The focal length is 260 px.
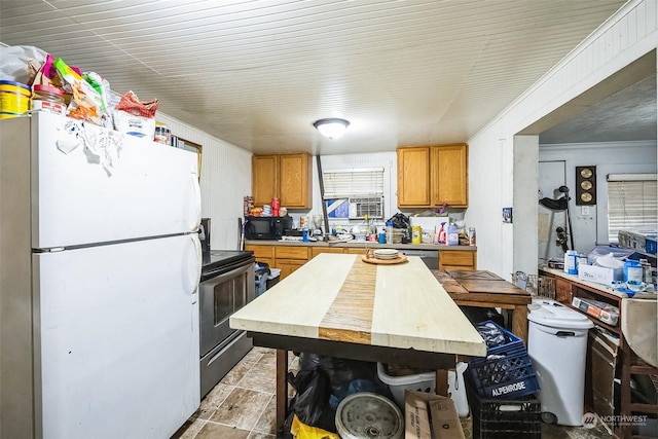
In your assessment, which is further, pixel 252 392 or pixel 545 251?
pixel 545 251

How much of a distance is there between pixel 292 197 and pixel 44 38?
2.96 m

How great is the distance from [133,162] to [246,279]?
4.79ft

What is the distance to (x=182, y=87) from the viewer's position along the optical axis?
202 centimetres

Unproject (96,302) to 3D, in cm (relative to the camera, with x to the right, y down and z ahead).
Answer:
(-95, 34, 108)

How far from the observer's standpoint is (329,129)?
2.71 m

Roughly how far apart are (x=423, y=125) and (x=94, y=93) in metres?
2.74

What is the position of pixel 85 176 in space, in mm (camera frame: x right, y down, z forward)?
(-964, -171, 1044)

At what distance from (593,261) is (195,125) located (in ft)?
12.8

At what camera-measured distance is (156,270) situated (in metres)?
1.35

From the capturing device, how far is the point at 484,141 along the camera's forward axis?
9.66 feet

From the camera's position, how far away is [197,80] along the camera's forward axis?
1910 millimetres

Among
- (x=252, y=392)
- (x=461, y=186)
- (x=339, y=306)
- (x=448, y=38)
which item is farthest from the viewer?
(x=461, y=186)

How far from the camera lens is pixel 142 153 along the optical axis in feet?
4.21

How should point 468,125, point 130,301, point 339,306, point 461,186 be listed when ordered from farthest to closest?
1. point 461,186
2. point 468,125
3. point 130,301
4. point 339,306

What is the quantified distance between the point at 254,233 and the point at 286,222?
53 cm

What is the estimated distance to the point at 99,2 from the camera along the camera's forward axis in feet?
3.90

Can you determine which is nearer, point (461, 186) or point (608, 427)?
point (608, 427)

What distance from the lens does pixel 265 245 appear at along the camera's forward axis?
12.9 feet

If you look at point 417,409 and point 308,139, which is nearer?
point 417,409

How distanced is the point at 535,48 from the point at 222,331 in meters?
2.78

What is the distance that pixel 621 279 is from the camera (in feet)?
5.88

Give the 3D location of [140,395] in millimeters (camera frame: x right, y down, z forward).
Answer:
(-906, 845, 1265)
